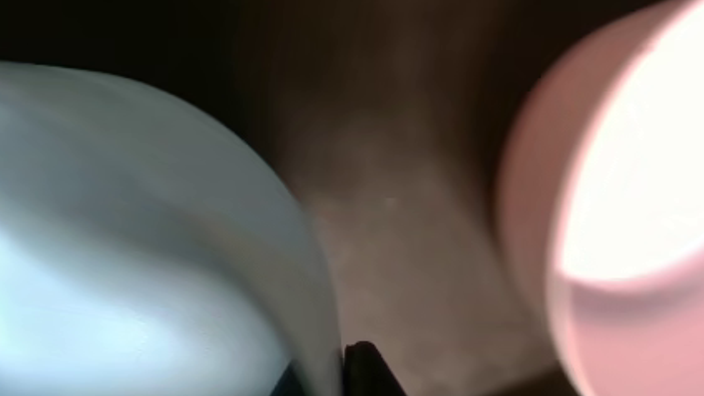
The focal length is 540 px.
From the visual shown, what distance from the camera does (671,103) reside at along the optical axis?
149 mm

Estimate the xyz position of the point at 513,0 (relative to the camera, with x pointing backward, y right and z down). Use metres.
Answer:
(-0.141, 0.042, -0.052)

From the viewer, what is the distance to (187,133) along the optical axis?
0.125 m

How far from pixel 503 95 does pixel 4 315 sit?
0.442 ft

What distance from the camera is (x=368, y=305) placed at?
15.5 centimetres

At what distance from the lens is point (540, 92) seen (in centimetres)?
14.6

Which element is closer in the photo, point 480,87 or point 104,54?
point 104,54

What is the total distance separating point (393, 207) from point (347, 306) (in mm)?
31

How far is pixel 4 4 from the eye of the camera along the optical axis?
0.371ft

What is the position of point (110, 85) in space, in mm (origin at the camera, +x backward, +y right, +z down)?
(-120, -55, -26)

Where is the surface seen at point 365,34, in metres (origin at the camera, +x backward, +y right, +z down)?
(-0.134, 0.003, -0.041)

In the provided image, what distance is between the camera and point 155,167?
12.0 cm

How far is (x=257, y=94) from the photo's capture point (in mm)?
132

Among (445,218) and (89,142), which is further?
(445,218)

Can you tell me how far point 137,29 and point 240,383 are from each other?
8.5cm

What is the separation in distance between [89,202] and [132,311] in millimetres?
27

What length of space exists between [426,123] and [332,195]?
1.24 inches

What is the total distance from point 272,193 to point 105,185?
0.040m

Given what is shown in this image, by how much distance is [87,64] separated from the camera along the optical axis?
4.75 inches

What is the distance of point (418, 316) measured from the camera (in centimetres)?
16.0
